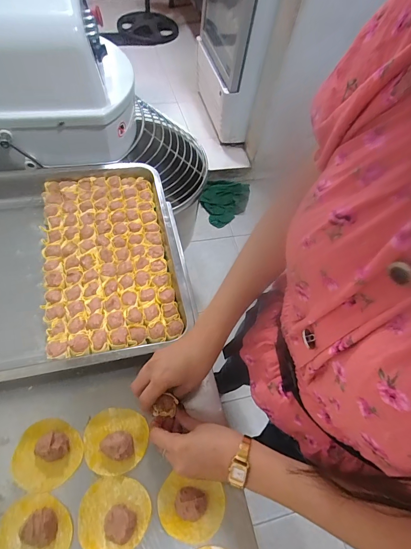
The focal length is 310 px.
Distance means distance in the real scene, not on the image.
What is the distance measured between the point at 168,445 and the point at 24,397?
0.220 meters

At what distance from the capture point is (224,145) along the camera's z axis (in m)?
1.829

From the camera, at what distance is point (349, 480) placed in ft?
1.049

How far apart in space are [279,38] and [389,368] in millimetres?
1750

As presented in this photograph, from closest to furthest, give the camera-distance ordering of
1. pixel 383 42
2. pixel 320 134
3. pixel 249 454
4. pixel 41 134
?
1. pixel 383 42
2. pixel 320 134
3. pixel 249 454
4. pixel 41 134

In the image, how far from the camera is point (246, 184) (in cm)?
179.5

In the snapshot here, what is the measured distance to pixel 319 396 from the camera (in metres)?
0.258

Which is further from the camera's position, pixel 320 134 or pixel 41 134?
pixel 41 134

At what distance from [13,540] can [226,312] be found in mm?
355

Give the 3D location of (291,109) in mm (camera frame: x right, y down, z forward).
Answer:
(398, -765, 1487)

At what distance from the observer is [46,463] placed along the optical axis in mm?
376

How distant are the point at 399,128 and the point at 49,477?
49.1 centimetres

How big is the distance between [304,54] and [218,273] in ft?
3.263

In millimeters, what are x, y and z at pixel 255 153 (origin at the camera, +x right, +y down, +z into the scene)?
(260, -629, 1657)

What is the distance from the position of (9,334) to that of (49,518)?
0.248 metres

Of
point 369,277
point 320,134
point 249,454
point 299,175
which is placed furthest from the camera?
point 299,175

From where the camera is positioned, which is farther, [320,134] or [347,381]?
[320,134]

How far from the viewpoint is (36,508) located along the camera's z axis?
0.348 meters

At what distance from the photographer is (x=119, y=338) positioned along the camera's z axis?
439 millimetres

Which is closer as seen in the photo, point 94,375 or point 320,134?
point 320,134

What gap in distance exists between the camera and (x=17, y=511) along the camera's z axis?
1.133ft

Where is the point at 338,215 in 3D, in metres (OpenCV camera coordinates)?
(0.089, -0.039, 0.211)

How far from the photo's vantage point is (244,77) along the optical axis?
5.169 feet
